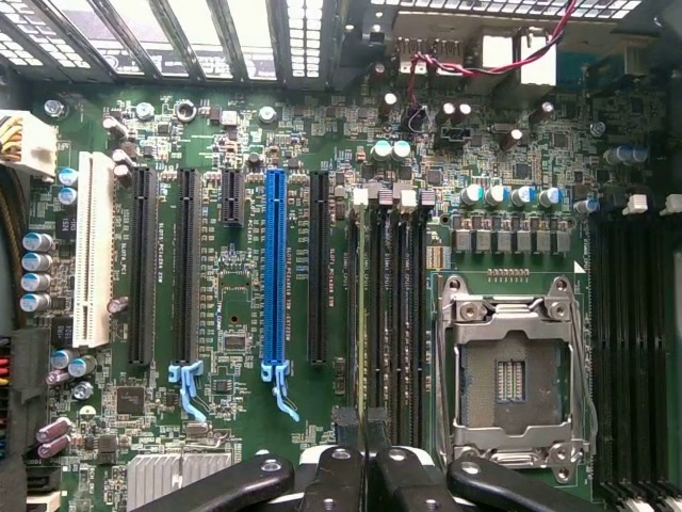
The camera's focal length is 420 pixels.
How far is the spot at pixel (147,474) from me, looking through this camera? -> About 190 millimetres
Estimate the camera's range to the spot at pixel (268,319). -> About 198 millimetres
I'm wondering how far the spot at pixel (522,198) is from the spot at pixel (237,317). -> About 154 millimetres
